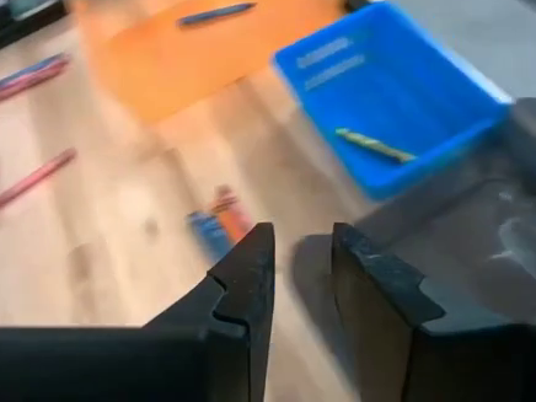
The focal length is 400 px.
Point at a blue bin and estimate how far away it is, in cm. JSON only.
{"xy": [380, 84], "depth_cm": 36.9}
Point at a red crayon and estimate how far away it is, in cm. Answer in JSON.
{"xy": [55, 164], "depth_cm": 40.2}
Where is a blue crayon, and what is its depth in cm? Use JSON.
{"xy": [205, 225], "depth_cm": 32.8}
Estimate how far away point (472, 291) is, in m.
0.268
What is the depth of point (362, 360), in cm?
8.3
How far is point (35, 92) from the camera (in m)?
0.466
